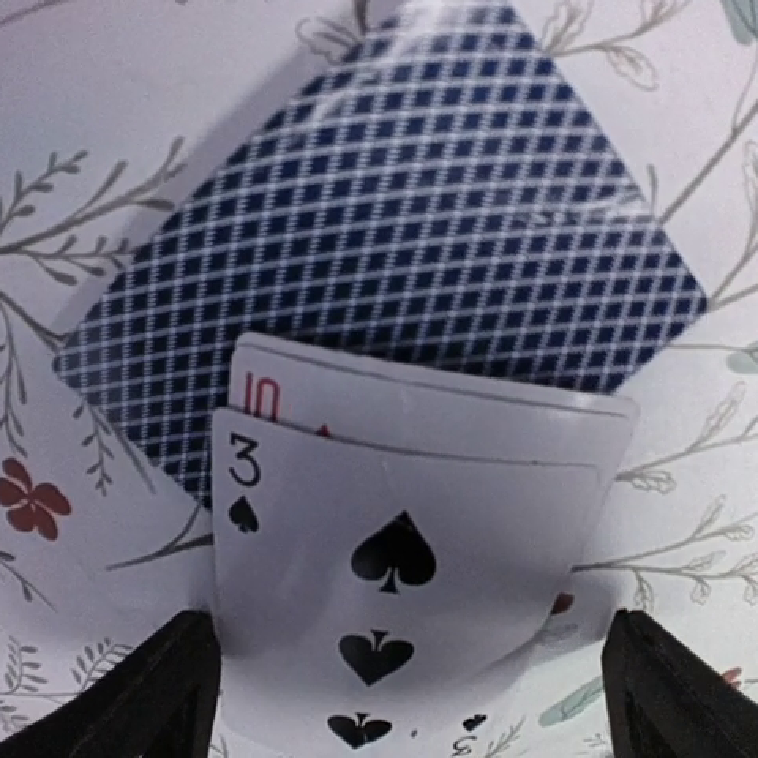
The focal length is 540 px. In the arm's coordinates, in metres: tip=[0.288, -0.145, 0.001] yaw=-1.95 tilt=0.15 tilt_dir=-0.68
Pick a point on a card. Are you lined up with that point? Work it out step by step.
Card: at (389, 580)
Going straight down, the gripper lands at: (412, 644)
Gap right in the picture ~ -0.004 m
Gap up in the picture ~ 0.022 m
Picture right, in the arm's axes = (cos(yaw), sin(yaw)) = (cos(-1.95), sin(-1.95)) = (-0.370, -0.929)
Picture up, in the arm's axes = (-sin(yaw), cos(yaw)) = (0.929, -0.370)
Move = gap right * picture right + gap up * picture up = -0.004 * (-0.370, -0.929) + 0.022 * (0.929, -0.370) = (0.022, -0.004) m
New position = tip + move = (0.288, -0.145) + (0.022, -0.004) = (0.310, -0.149) m
Distance to move = sqrt(0.022**2 + (-0.004)**2) = 0.022 m
Lined up (within 0.02 m)? 0.022 >= 0.02, so no
